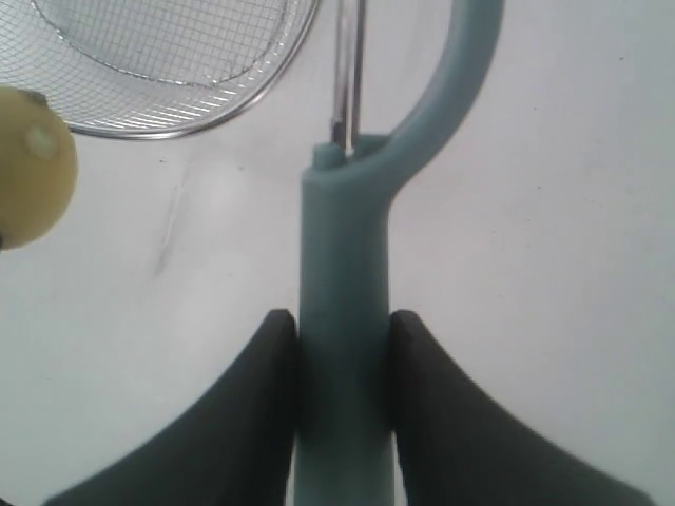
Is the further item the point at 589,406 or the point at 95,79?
the point at 95,79

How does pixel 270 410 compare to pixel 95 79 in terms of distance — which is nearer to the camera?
pixel 270 410

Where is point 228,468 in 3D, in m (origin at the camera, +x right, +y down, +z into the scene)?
(-0.013, 0.029, 0.064)

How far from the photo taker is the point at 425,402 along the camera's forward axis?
81 mm

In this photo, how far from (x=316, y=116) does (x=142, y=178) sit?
133mm

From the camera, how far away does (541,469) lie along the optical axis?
0.202 ft

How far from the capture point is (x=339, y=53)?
320 millimetres

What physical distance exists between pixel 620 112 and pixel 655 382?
0.140 metres

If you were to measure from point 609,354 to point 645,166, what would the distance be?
0.100 metres

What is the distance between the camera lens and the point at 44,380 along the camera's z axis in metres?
0.385

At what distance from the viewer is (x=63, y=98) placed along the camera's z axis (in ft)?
1.247

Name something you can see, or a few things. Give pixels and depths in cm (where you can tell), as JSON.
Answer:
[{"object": "basket", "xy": [170, 63], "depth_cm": 35.3}, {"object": "lemon", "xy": [34, 179]}, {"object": "peeler", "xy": [343, 317], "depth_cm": 10.3}]

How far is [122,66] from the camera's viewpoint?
36.4cm

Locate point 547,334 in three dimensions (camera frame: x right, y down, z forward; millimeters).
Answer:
(115, 57, 284)

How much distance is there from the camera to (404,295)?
0.308 meters

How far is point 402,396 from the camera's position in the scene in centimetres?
9.9

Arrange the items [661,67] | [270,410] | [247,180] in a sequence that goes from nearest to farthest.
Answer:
[270,410] < [661,67] < [247,180]

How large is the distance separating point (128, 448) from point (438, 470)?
13.97 inches
